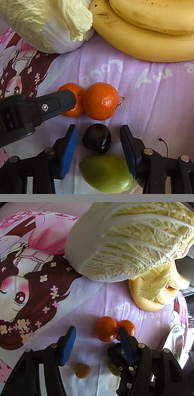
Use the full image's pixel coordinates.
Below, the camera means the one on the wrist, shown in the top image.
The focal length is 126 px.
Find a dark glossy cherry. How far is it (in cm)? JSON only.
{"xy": [96, 140], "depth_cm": 11.0}
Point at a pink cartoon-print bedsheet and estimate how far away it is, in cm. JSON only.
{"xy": [167, 93], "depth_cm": 11.6}
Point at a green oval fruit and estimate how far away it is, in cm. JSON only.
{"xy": [105, 173], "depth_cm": 9.1}
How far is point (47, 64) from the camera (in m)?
0.20
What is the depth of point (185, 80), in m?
0.11
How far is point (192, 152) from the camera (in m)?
0.09
